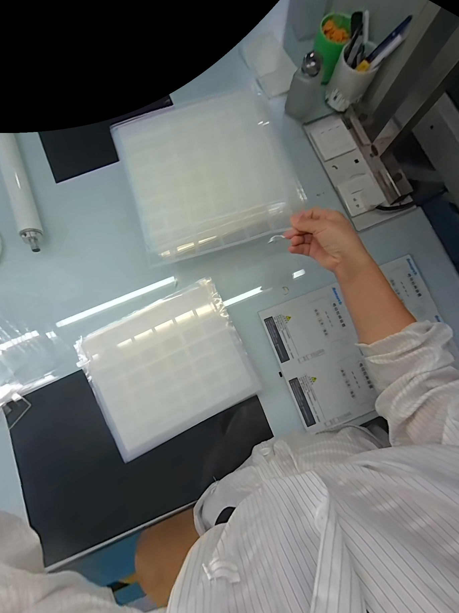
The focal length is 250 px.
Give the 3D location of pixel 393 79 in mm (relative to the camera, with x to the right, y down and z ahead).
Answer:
(358, -493, 536)

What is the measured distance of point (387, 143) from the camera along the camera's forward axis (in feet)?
1.790

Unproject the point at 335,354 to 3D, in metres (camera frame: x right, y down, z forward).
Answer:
(0.223, 0.101, 0.516)

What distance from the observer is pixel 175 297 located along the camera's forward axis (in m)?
0.479

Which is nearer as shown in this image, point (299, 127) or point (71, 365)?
point (71, 365)

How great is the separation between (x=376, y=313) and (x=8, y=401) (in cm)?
69.3

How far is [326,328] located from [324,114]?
21.42 inches

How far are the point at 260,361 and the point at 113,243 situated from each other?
398 mm

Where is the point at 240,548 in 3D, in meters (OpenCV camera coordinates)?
(0.009, 0.197, 0.201)

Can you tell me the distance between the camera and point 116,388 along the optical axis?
453mm

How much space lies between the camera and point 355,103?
593 millimetres

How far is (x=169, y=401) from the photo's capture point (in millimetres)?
453

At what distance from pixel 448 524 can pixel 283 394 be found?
342 mm

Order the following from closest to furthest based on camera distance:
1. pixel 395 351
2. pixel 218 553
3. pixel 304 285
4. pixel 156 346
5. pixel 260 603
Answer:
pixel 260 603, pixel 218 553, pixel 395 351, pixel 156 346, pixel 304 285

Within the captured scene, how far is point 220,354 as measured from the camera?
46.9cm

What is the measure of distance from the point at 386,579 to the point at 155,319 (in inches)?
16.82

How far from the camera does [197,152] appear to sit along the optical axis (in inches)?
17.80

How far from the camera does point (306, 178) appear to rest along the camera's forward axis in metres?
0.607

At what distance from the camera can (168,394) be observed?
1.493 ft

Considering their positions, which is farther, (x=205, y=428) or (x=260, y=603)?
(x=205, y=428)

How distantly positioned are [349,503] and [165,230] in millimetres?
419

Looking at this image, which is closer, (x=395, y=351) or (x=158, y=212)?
(x=395, y=351)

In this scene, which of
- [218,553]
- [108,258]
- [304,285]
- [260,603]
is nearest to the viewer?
[260,603]
